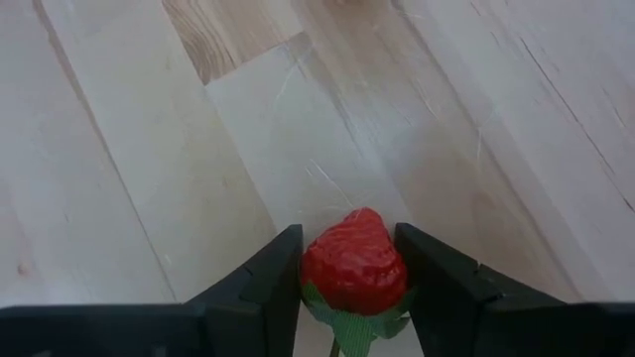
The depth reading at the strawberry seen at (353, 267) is 0.08 metres.
